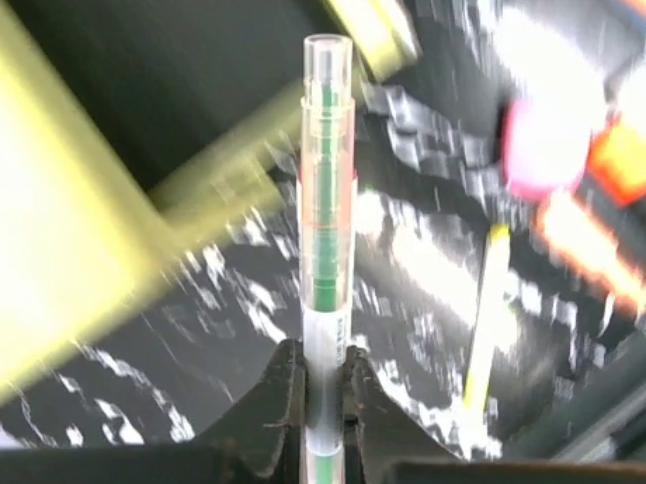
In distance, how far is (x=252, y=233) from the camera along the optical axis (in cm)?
34.7

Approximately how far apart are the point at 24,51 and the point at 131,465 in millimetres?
180

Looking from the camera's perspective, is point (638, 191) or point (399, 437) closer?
point (399, 437)

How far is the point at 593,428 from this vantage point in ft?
1.143

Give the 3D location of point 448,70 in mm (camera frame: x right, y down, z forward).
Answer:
(69, -93, 305)

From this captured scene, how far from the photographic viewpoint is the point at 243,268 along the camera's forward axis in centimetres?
35.4

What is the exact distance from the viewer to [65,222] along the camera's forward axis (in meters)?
0.165

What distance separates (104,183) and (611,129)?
25.0 cm

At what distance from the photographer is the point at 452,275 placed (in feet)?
1.087

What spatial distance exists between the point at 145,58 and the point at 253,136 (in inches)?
2.28

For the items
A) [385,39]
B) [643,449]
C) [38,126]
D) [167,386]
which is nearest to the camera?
[643,449]

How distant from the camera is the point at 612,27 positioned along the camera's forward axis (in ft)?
0.940

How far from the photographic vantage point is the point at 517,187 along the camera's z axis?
1.022 ft

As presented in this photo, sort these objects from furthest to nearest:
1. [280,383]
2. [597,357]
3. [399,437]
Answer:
[597,357] → [280,383] → [399,437]

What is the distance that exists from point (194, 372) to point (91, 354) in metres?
0.077

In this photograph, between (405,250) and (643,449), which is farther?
(405,250)

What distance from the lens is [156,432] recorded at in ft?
1.300

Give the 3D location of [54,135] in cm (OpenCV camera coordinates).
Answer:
(-8.0, -3.2, 16.7)

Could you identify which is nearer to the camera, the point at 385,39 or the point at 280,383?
the point at 280,383

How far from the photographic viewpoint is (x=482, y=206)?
31.9 cm

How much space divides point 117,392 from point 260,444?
0.351 meters

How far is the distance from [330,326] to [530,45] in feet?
0.779

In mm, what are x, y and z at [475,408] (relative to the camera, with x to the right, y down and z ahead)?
(100, 110, 349)
